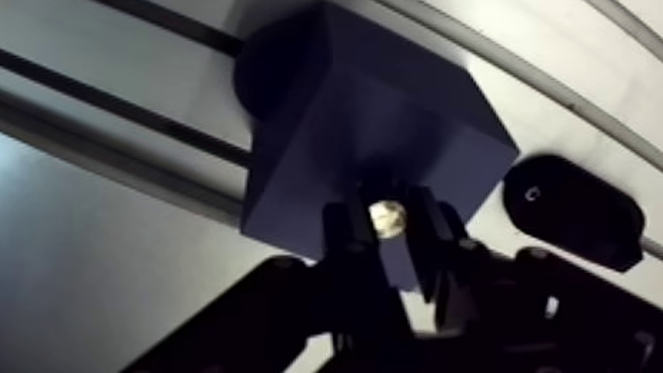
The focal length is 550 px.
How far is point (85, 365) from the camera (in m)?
0.338
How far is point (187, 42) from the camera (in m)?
0.234
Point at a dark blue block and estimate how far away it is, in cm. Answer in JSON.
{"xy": [372, 112], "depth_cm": 17.2}
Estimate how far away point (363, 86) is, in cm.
16.8
